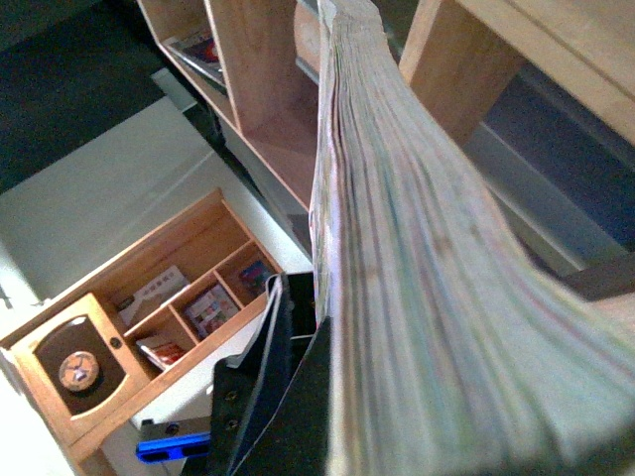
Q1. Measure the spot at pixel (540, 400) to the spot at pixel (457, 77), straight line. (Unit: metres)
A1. ~0.377 m

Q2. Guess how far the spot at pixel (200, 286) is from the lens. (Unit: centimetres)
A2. ~164.3 cm

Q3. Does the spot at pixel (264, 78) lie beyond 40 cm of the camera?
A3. Yes

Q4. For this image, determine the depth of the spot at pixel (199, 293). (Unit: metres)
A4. ~1.668 m

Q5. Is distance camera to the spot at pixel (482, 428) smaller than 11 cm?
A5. Yes

